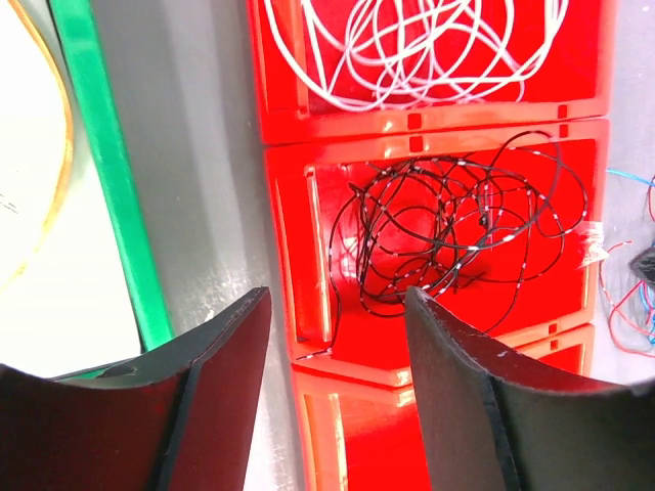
Is the red divided bin at <310, 174> inside 10 centimetres of the manipulator's finger tips?
Options: No | Yes
Yes
